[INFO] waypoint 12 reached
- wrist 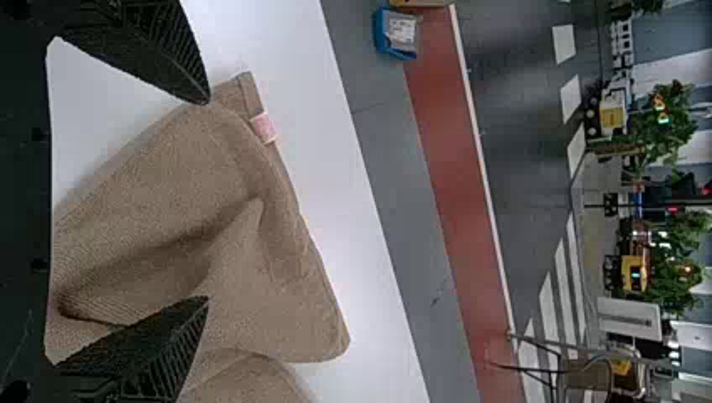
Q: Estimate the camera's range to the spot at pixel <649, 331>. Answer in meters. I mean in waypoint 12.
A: ~6.14 m.
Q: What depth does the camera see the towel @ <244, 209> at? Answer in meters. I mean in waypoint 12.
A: ~0.34 m.
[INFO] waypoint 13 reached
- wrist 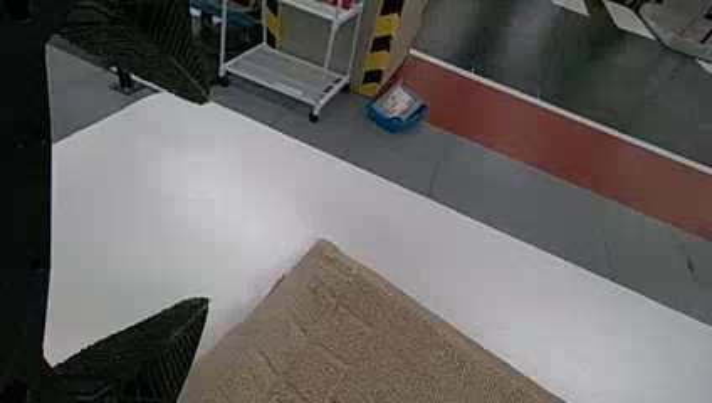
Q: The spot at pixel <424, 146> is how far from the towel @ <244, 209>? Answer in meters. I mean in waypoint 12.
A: ~2.00 m.
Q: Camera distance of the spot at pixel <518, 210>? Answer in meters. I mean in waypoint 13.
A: ~1.67 m.
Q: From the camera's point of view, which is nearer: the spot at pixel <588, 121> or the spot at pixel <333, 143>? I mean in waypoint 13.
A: The spot at pixel <333, 143>.
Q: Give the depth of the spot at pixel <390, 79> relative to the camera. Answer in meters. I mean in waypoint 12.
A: ~1.99 m.
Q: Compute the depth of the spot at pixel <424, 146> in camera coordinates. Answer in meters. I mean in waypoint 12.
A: ~2.24 m.
